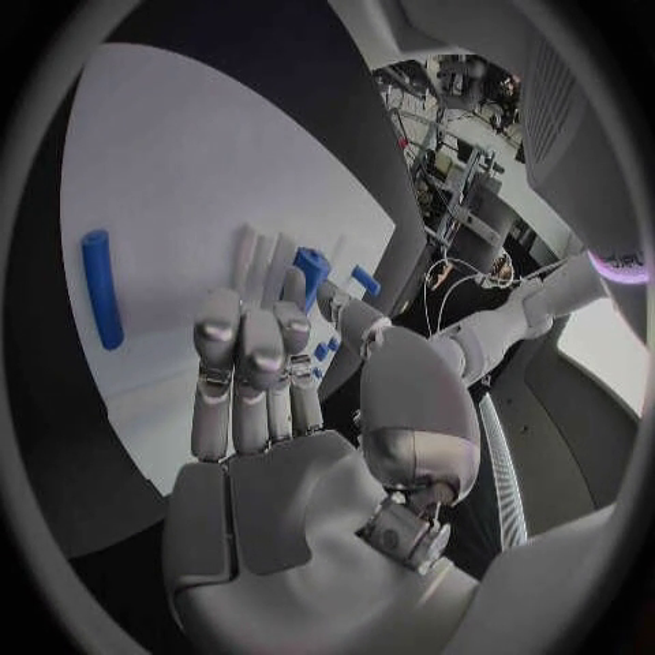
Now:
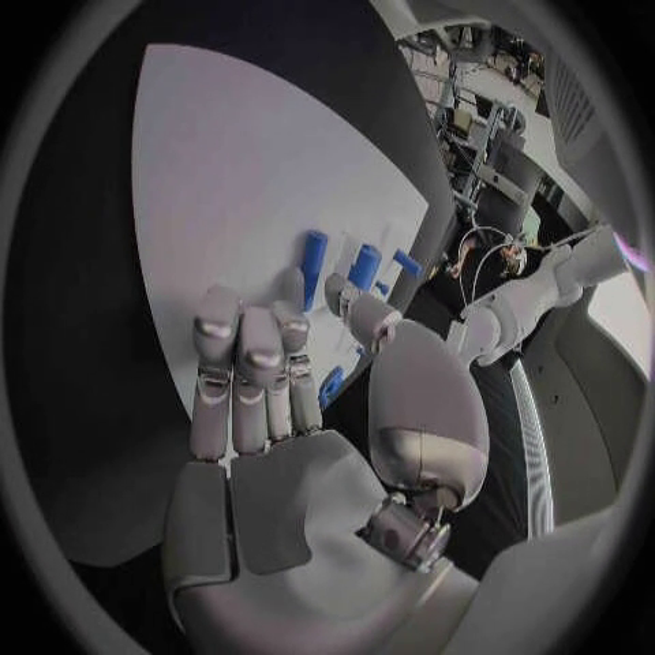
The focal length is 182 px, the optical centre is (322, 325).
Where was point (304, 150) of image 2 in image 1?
[242, 136]
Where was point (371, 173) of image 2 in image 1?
[322, 175]
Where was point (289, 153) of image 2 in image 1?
[225, 136]
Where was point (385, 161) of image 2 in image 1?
[340, 166]
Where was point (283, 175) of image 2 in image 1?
[216, 157]
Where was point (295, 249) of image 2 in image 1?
[228, 239]
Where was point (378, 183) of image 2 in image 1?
[331, 188]
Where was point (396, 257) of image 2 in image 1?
[355, 274]
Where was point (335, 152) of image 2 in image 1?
[277, 143]
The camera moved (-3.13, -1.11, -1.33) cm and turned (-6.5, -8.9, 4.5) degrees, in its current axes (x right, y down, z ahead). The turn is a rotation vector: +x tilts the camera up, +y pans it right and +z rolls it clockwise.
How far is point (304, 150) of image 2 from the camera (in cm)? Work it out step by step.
In image 1: (242, 136)
Lens distortion: too large to triangulate
Estimated depth ≈ 8.7 cm
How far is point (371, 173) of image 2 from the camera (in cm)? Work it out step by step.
In image 1: (322, 175)
Lens distortion: too large to triangulate
Estimated depth ≈ 13.5 cm
